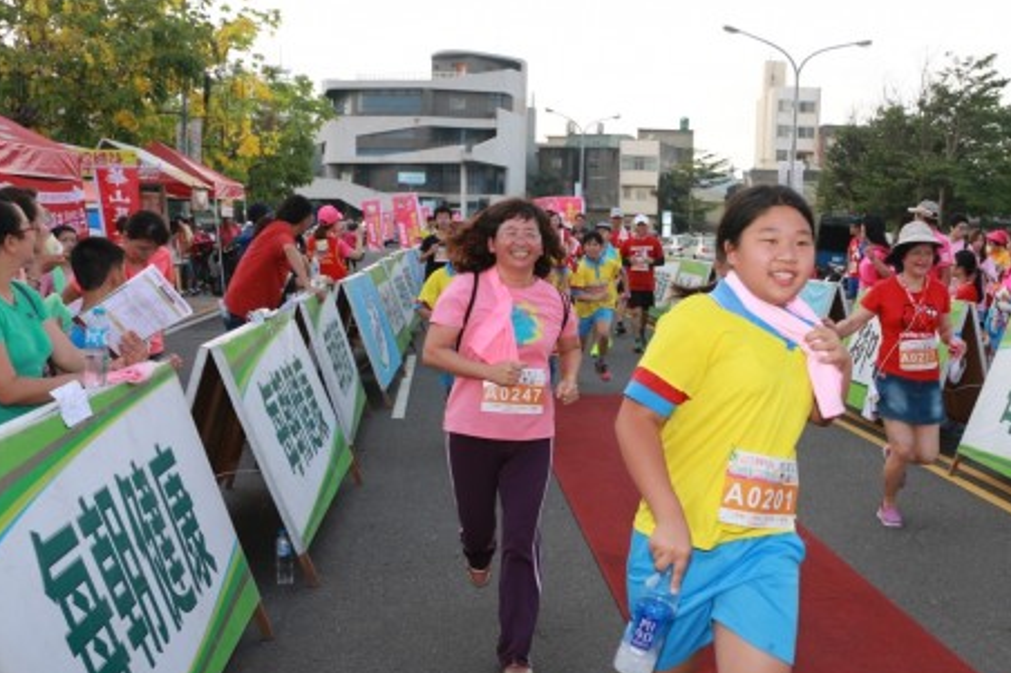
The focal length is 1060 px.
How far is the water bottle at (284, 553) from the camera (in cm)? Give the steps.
Endpoints: (283, 527), (284, 586)
Actual span ≈ 31.4 cm
Span in the image = √((284 − 283)² + (586 − 527)²) = 59 px
Depth = focal length × actual span ÷ span in the image = 1060 × 31.4 ÷ 59 = 564.1 cm
